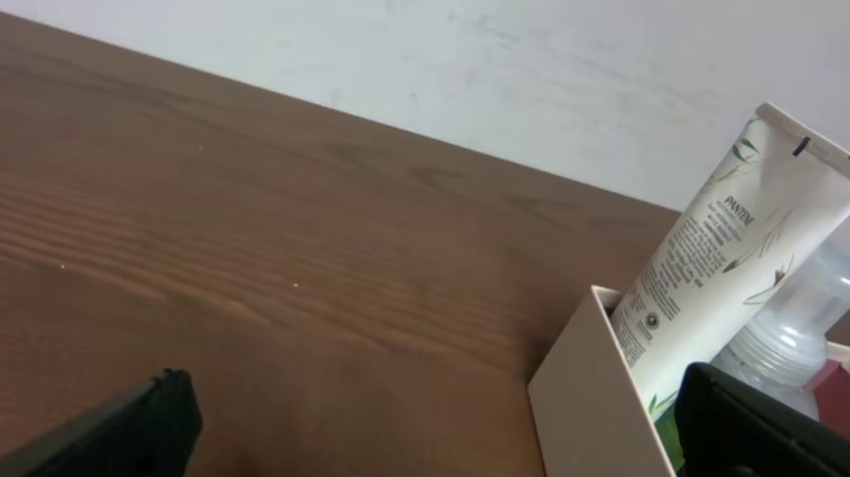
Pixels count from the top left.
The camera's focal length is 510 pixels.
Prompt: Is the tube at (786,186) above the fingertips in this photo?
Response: Yes.

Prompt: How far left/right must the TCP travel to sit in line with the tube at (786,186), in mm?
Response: 148 mm to the right, more or less.

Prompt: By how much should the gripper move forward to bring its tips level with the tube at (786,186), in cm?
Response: About 11.8 cm, forward only.

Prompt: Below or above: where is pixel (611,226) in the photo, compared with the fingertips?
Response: Pixel (611,226) appears above the fingertips in the photo.

